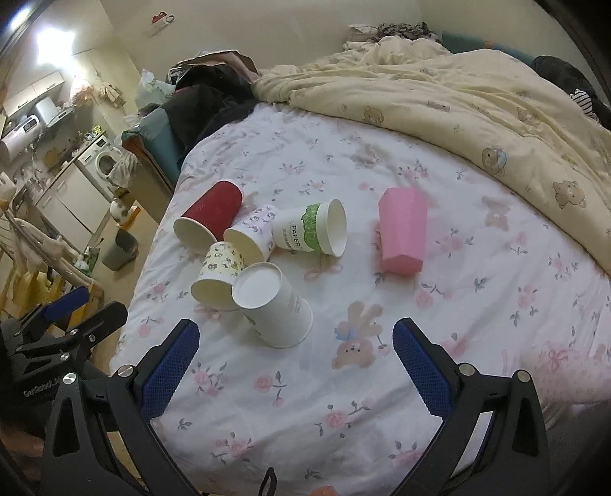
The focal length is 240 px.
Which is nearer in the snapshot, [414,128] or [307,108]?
[414,128]

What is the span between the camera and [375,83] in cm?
44.8

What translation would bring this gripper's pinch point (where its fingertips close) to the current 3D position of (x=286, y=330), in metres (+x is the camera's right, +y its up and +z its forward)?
(-0.011, -0.041, 0.100)

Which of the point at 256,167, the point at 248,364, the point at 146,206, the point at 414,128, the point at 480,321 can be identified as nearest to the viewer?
the point at 480,321

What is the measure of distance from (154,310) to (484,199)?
538 millimetres

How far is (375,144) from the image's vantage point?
1.375 ft

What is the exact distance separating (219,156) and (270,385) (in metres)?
0.56

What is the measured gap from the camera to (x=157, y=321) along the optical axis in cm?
29.9

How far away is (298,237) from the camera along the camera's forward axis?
28.3 centimetres

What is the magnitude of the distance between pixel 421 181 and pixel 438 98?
264 mm

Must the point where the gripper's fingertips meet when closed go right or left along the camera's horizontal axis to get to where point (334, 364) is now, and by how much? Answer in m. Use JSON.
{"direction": "right", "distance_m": 0.038}

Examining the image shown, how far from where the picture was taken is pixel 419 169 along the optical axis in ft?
1.11

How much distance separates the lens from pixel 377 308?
24.3 centimetres

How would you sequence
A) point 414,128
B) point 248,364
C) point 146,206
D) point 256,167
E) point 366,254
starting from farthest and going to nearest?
point 146,206, point 256,167, point 414,128, point 366,254, point 248,364

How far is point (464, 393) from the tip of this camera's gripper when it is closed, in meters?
0.10

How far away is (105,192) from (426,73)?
295.9 centimetres

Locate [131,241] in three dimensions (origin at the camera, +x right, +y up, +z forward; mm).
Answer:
(-1097, 82, 1286)

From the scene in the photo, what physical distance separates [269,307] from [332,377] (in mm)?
97

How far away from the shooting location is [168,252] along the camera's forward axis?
0.38m

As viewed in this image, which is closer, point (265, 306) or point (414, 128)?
point (265, 306)

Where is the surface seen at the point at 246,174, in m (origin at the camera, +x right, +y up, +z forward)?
(-0.108, 0.173, 0.484)

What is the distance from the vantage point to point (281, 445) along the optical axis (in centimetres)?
16.6

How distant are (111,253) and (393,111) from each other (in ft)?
5.36

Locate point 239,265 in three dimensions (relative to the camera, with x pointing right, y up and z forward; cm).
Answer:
(-7.2, -1.4, 29.2)

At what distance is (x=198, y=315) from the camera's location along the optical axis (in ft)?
0.99

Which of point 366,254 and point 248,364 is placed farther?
point 366,254

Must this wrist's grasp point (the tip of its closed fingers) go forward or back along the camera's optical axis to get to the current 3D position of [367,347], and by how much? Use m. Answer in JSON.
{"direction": "forward", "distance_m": 0.089}
